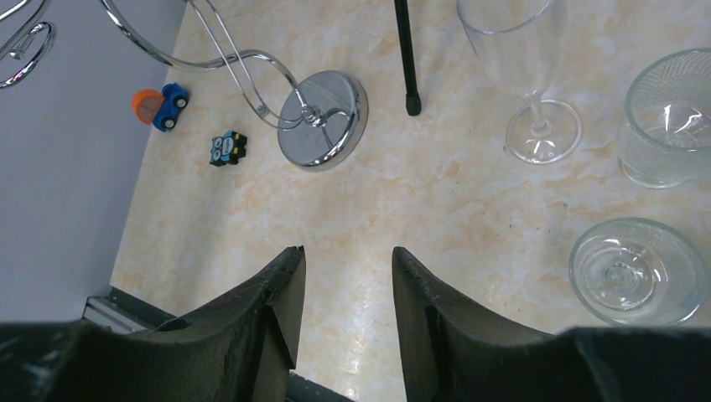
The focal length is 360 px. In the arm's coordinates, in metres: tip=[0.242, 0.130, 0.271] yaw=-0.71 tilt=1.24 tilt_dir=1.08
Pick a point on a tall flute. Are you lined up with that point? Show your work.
Tall flute: pixel (523, 50)
Going straight down, the gripper lands at: (485, 291)
Offset right in the picture: about 0.075 m
Offset up in the picture: about 0.116 m
Picture right, in the arm's axes = (cos(yaw), sin(yaw)) = (cos(-0.71), sin(-0.71)) = (0.758, -0.652)
Picture up, in the arm's axes = (-sin(yaw), cos(yaw)) = (0.652, 0.758)
Move = offset right * picture right + offset up * picture up = 0.075 * (0.758, -0.652) + 0.116 * (0.652, 0.758) = (0.132, 0.039) m
Target = tip + move = (0.242, 0.130) + (0.132, 0.039) = (0.374, 0.169) m
Length of the move = sqrt(0.132^2 + 0.039^2) = 0.138 m
Lined up (within 0.02 m)? 0.138 >= 0.02, so no
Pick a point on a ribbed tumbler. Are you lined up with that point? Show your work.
Ribbed tumbler: pixel (672, 126)
Going straight down, the gripper lands at: (485, 291)
Offset right in the picture: about 0.159 m
Offset up in the picture: about 0.109 m
Picture right, in the arm's axes = (cos(yaw), sin(yaw)) = (cos(-0.71), sin(-0.71)) = (0.758, -0.652)
Picture up, in the arm's axes = (-sin(yaw), cos(yaw)) = (0.652, 0.758)
Move = offset right * picture right + offset up * picture up = 0.159 * (0.758, -0.652) + 0.109 * (0.652, 0.758) = (0.192, -0.021) m
Target = tip + move = (0.242, 0.130) + (0.192, -0.021) = (0.434, 0.109) m
Length of the move = sqrt(0.192^2 + (-0.021)^2) = 0.193 m
Lined up (within 0.02 m)? 0.193 >= 0.02, so no
